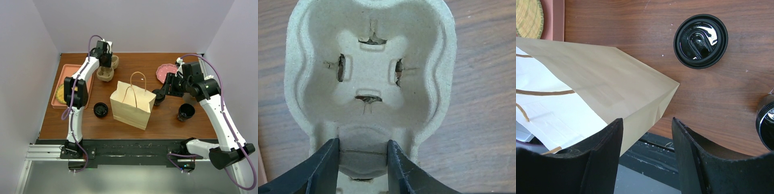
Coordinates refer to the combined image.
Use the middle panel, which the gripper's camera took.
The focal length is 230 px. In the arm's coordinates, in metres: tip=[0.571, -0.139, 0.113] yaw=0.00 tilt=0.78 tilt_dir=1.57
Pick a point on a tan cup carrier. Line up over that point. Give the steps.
Tan cup carrier: pixel (372, 63)
Going straight down, the gripper lands at: (363, 144)
Error right in the image ≈ 0.006 m
Error up in the image ≈ 0.056 m
Image right, in the arm's axes = (cos(yaw), sin(yaw)) = (cos(0.00), sin(0.00)) = (1.000, 0.000)
Image up, in the arm's axes = (-sin(yaw), cos(yaw)) = (0.000, 1.000)
Move = error right × image right + error up × image up = 0.006 × (1.000, 0.000) + 0.056 × (0.000, 1.000) = (0.006, 0.056) m
Goal = tip + move = (0.571, -0.139) + (0.006, 0.056) = (0.577, -0.083) m
Length of the move = √(0.006² + 0.056²) = 0.056 m
Lined up to begin with (within 0.02 m)? 0.056 ≥ 0.02, so no
